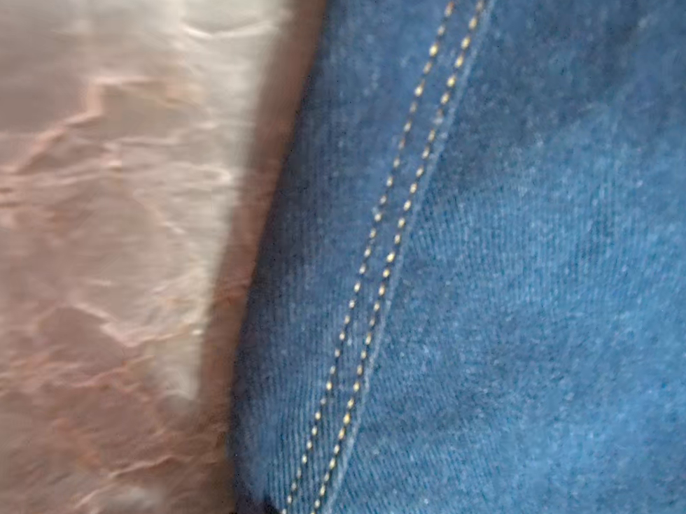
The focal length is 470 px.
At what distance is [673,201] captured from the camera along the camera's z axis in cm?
9.8

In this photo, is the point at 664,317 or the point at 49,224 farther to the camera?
the point at 664,317

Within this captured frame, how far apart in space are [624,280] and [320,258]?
2.22 inches

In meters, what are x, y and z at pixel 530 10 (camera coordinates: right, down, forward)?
(0.029, -0.037, 0.085)

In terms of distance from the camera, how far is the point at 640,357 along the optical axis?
4.16 inches

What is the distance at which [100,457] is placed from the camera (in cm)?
8.1

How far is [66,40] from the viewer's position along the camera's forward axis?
6.5cm

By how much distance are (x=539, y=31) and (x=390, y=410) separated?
68 millimetres

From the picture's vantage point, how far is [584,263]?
96mm

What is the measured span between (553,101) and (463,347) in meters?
0.04

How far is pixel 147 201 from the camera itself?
0.07 m

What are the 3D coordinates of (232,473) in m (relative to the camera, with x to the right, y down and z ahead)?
(-0.022, 0.041, 0.091)

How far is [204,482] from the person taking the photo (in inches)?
3.59

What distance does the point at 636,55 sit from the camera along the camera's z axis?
0.09 meters

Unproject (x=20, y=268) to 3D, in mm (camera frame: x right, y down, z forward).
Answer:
(-52, 2, 68)

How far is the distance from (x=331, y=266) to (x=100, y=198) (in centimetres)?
4.2

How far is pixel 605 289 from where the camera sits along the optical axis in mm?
98

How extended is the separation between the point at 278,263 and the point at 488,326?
0.136 ft

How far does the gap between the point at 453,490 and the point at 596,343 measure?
3.9 cm

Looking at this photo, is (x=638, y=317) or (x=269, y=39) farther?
(x=638, y=317)

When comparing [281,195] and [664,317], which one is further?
[664,317]
